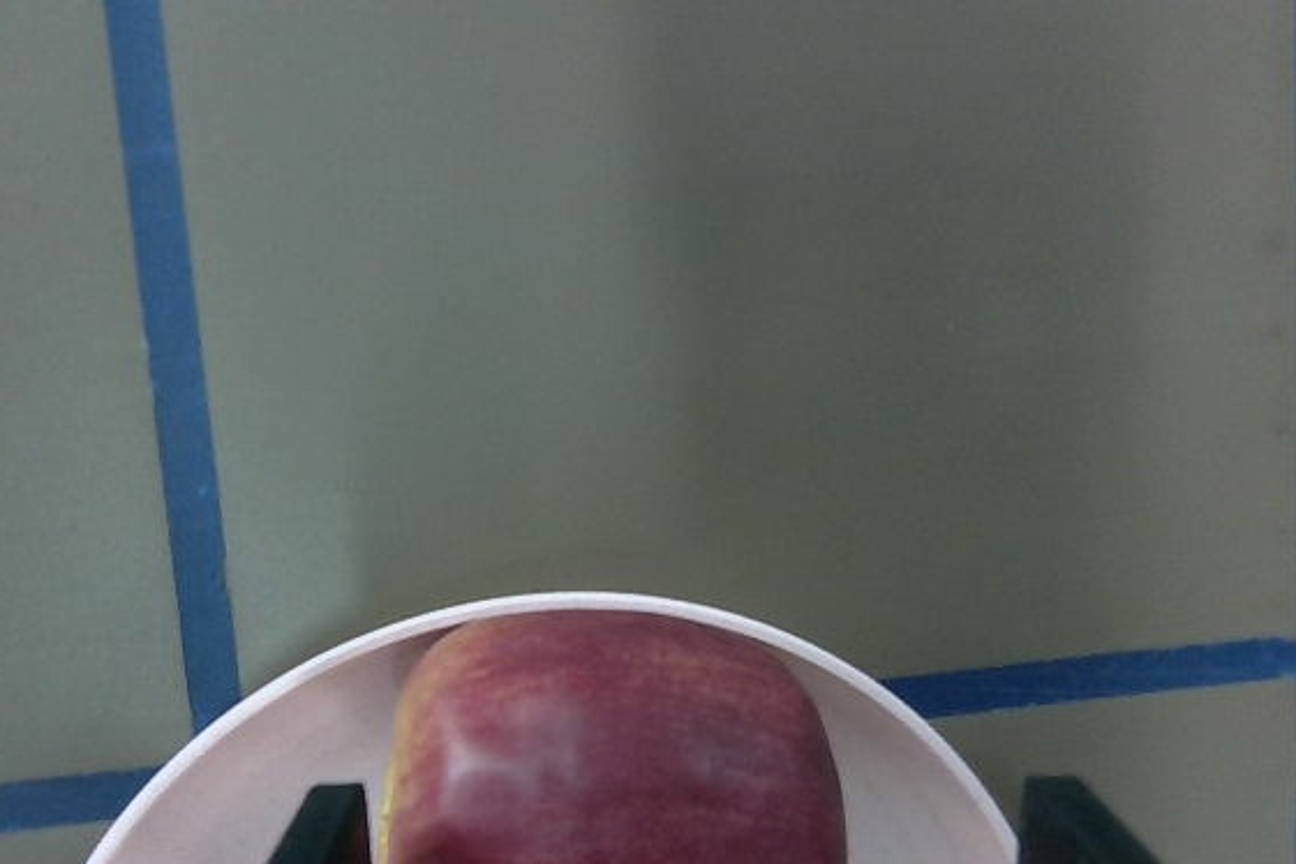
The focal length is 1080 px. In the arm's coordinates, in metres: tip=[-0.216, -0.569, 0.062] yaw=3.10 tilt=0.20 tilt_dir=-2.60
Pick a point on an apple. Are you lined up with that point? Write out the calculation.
Apple: pixel (613, 842)
Spot straight below the gripper: (692, 812)
Offset right in the image: about -0.013 m
Offset up in the image: about -0.002 m
Image right, in the arm's axes = (cos(yaw), sin(yaw)) = (cos(3.10), sin(3.10)) = (-0.999, 0.042)
Image up, in the arm's axes = (-sin(yaw), cos(yaw)) = (-0.042, -0.999)
Move = offset right * image right + offset up * image up = -0.013 * (-0.999, 0.042) + (-0.002) * (-0.042, -0.999) = (0.013, 0.001) m
Target = tip + move = (-0.216, -0.569) + (0.013, 0.001) = (-0.203, -0.568) m
Distance to move = sqrt(0.013^2 + 0.001^2) = 0.013 m
Lined up (within 0.02 m)? 0.013 < 0.02, so yes
